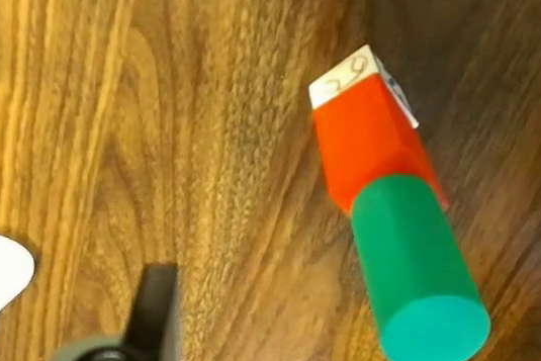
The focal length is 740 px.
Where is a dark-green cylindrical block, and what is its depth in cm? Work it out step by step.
Pixel: (427, 306)
Edge pixels: (368, 293), (460, 253)
Apparent span = √((460 − 368)² + (293 − 253)²) = 100 px
Physical span ≈ 2.7 cm
Distance = focal length × physical span ÷ apparent span = 740 × 2.7 ÷ 100 = 20.0 cm
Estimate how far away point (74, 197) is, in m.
0.347
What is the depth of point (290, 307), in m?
0.389
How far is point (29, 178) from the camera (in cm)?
34.1
